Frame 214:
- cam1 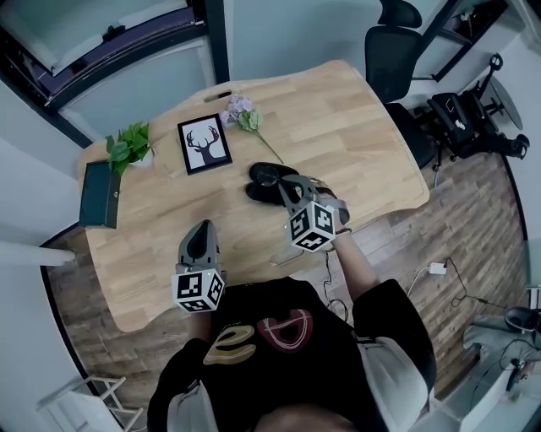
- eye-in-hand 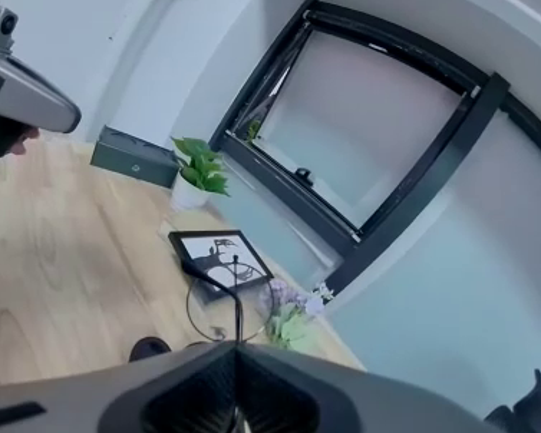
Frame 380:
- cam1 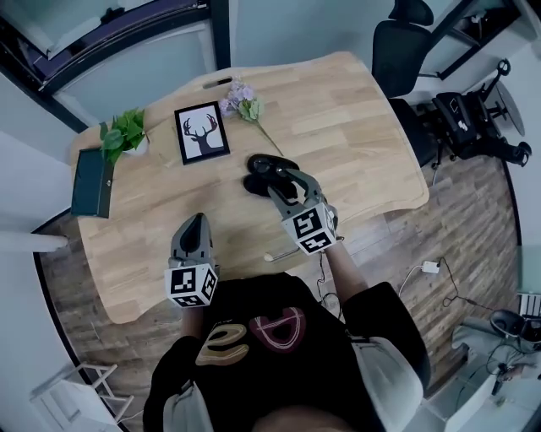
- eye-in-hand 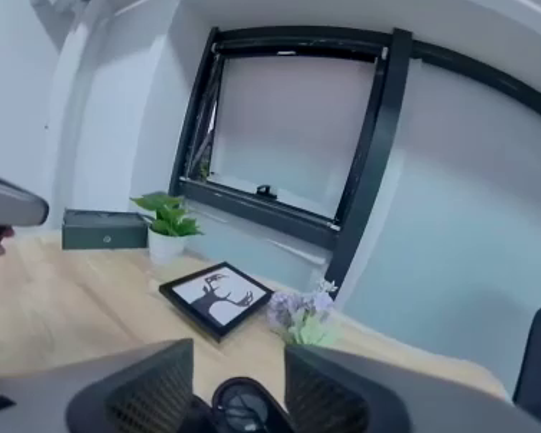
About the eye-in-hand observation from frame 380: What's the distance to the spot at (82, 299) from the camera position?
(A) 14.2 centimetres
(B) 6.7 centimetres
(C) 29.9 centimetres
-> C
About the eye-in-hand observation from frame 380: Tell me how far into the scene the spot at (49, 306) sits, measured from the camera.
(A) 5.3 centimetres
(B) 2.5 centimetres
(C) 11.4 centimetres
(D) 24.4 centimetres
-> D
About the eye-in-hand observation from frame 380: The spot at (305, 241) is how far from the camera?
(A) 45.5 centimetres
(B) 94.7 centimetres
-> B
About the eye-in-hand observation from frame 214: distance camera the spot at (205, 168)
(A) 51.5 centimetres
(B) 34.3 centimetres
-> A
